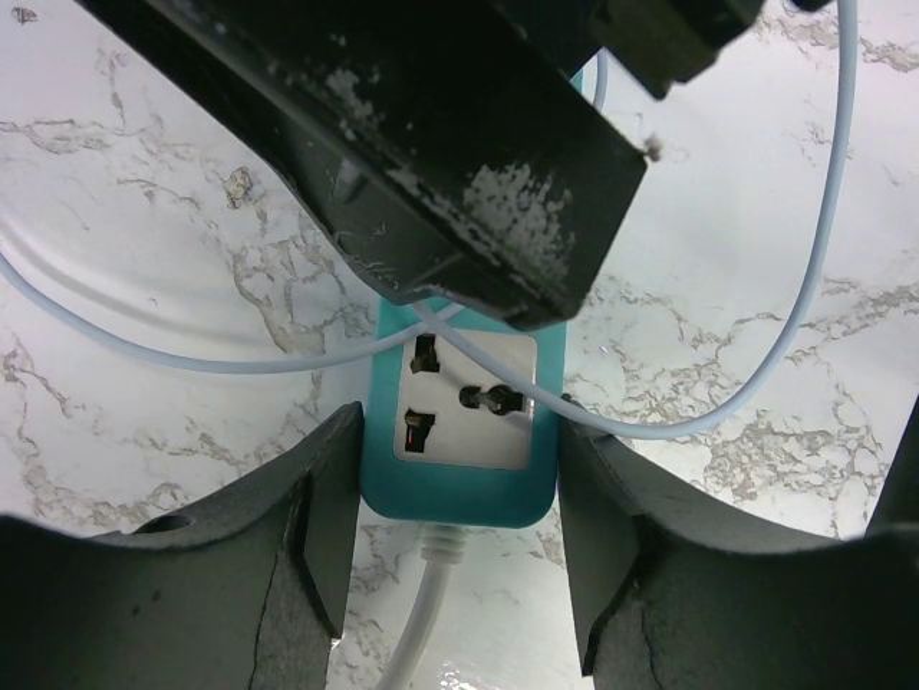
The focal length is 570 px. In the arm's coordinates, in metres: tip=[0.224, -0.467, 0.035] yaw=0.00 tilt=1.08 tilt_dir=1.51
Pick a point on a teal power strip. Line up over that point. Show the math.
Teal power strip: pixel (407, 489)
Spot straight below the gripper: (461, 417)
Gap right in the picture ≈ -0.014 m
Gap up in the picture ≈ -0.017 m
Picture right, in the arm's axes = (cos(yaw), sin(yaw)) = (cos(0.00), sin(0.00)) = (1.000, 0.000)
Picture up, in the arm's axes = (-sin(yaw), cos(yaw)) = (0.000, 1.000)
Move = gap right × picture right + gap up × picture up = -0.014 × (1.000, 0.000) + (-0.017) × (0.000, 1.000) = (-0.014, -0.017) m
Goal = tip + move = (0.224, -0.467) + (-0.014, -0.017) = (0.210, -0.484) m
Distance to move = √((-0.014)² + (-0.017)²) = 0.022 m
Lined up already (within 0.02 m)? 0.022 ≥ 0.02, so no
